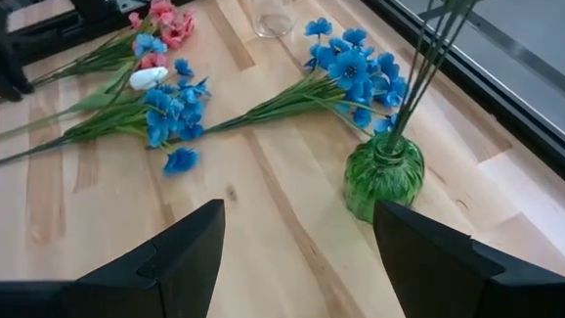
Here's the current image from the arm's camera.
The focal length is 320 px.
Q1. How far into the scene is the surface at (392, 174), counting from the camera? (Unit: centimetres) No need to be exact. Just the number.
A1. 25

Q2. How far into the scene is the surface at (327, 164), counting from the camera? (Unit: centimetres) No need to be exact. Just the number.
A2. 32

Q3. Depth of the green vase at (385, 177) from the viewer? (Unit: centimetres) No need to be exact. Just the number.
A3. 25

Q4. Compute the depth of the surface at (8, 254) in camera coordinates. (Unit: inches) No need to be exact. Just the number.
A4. 12

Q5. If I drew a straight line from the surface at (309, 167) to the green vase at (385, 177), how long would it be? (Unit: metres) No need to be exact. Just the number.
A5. 0.09

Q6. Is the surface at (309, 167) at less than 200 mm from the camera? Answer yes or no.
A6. no

